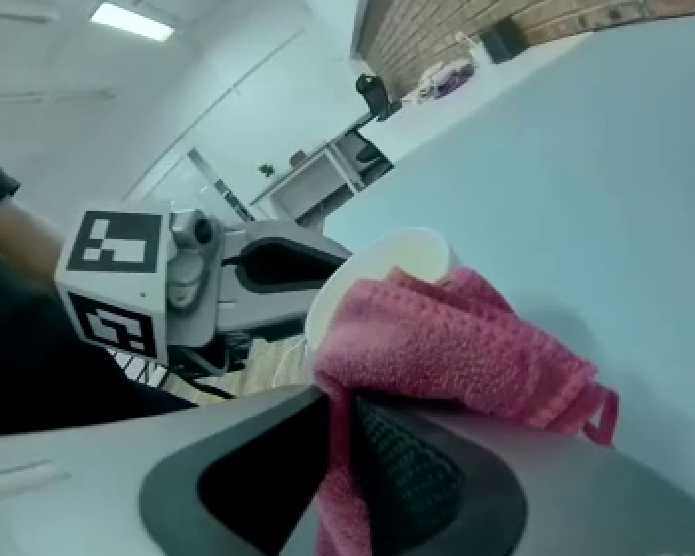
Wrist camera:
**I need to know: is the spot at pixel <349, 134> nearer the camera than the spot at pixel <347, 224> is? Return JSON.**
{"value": false}

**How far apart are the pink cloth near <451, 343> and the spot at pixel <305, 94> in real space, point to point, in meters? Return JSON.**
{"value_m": 4.10}

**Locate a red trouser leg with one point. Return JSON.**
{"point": null}

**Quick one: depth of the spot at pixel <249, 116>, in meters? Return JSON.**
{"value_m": 3.48}

